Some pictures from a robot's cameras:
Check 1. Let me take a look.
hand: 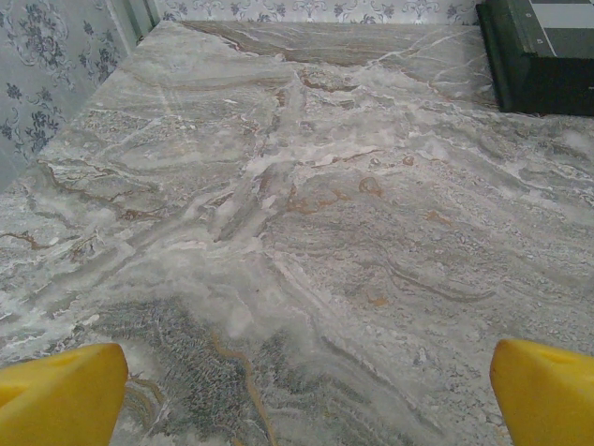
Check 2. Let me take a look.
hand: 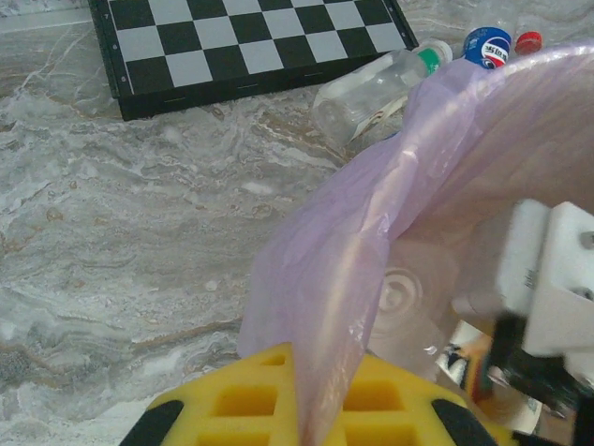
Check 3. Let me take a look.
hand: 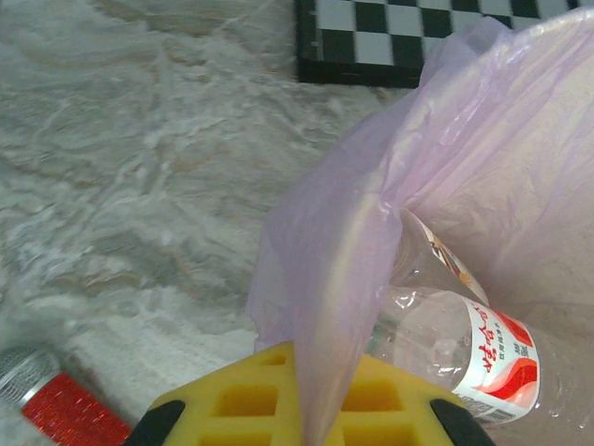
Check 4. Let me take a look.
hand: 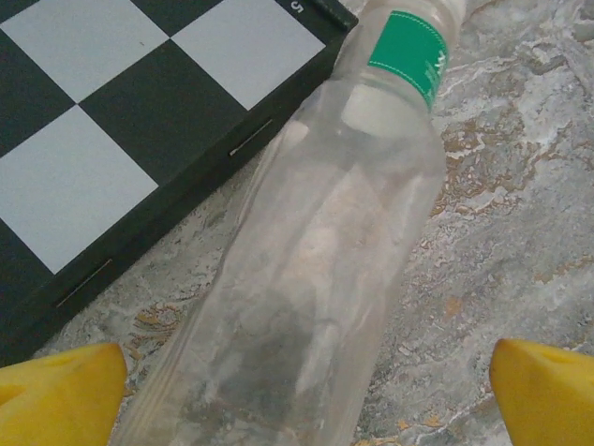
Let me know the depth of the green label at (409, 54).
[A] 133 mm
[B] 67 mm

[A] 133 mm

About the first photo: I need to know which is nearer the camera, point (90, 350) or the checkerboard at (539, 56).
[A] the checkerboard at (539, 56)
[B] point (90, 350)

[B] point (90, 350)

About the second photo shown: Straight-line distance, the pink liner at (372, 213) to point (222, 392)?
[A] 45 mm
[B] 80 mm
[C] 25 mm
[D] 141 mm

[A] 45 mm

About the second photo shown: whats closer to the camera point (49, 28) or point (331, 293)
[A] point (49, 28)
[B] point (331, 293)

[B] point (331, 293)

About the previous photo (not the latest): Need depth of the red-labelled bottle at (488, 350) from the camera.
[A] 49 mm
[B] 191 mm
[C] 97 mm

[B] 191 mm

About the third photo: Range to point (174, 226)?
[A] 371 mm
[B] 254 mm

[A] 371 mm

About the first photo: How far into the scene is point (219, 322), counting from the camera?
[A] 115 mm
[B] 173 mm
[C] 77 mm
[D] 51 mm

[B] 173 mm

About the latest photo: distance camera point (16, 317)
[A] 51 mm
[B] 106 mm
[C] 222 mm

[B] 106 mm

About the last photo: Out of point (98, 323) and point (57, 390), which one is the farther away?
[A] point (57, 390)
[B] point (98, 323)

[B] point (98, 323)

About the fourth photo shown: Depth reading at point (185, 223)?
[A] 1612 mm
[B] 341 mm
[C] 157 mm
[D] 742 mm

[C] 157 mm

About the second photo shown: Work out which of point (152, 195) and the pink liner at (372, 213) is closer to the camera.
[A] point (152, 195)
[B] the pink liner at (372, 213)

[B] the pink liner at (372, 213)

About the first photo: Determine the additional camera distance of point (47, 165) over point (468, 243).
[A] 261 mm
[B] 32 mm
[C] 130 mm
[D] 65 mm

[D] 65 mm

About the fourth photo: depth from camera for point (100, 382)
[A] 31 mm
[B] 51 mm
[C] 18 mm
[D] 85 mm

[D] 85 mm

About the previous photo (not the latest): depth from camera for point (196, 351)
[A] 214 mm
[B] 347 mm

[B] 347 mm

